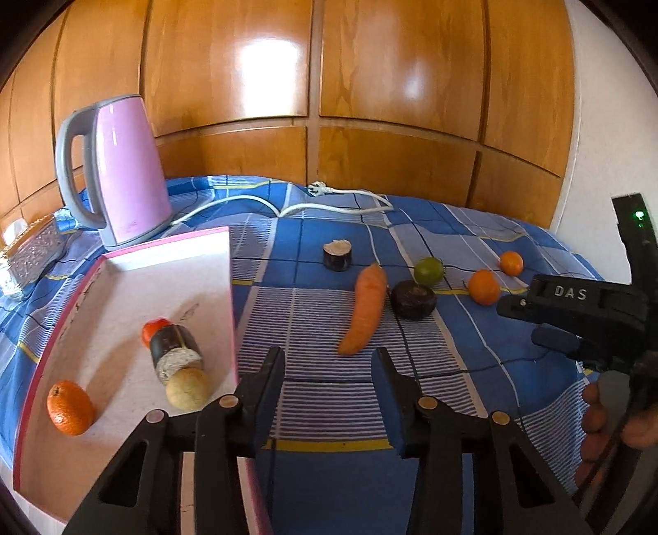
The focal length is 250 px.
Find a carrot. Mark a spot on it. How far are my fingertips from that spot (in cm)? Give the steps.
Where the fingertips would meet: at (326, 352), depth: about 13.1 cm
Carrot: at (371, 281), depth: about 22.1 cm
Forward = object depth - fingertip depth = 22.1 - 13.1 = 9.0 cm
Right of the fingertips: about 3.9 cm
Down from the fingertips: about -3.9 cm
Distance = sqrt(forward^2 + right^2 + down^2) = sqrt(9.0^2 + 3.9^2 + (-3.9)^2) = 10.6 cm
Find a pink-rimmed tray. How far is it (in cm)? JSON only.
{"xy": [177, 277], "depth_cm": 24.1}
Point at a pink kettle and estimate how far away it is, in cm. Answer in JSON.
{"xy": [126, 188], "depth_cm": 26.1}
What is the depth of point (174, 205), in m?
0.426
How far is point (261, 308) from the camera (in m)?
0.219
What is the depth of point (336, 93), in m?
0.389
